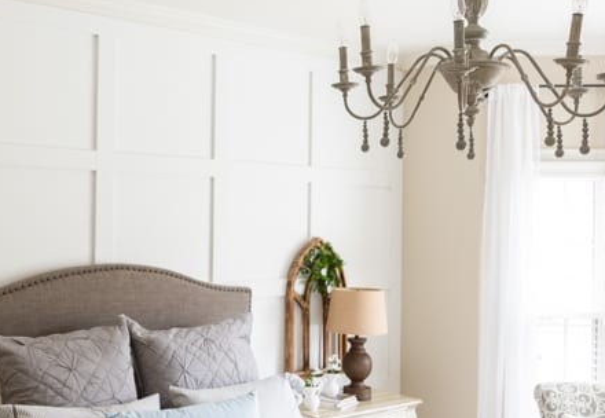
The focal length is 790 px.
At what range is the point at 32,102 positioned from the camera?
3392mm

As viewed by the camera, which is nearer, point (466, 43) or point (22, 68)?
point (466, 43)

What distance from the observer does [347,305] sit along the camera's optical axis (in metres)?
4.18

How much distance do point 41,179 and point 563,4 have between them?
2.52 m

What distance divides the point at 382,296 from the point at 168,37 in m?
1.73

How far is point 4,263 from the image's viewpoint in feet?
10.8

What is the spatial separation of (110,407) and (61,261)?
796 millimetres

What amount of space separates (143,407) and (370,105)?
251cm

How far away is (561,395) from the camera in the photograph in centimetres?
403

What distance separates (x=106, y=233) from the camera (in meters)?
3.61

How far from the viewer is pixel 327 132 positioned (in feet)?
15.1

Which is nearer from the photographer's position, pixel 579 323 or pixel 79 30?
pixel 79 30

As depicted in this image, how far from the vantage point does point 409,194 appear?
4999mm

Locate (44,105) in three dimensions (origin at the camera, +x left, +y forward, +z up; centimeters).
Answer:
(114, 343, 46)

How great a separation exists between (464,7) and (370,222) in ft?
8.83

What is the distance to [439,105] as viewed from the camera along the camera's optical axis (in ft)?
15.8

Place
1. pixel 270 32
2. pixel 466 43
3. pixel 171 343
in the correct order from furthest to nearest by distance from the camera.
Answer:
pixel 270 32, pixel 171 343, pixel 466 43

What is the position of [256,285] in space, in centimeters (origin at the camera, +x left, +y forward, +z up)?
(25, 420, -40)

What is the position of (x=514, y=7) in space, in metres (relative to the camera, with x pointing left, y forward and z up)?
(-1.00, 3.84, 0.95)

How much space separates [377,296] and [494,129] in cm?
119

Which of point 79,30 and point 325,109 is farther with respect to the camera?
point 325,109

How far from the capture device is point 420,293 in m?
4.92

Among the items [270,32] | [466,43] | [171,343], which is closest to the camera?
[466,43]
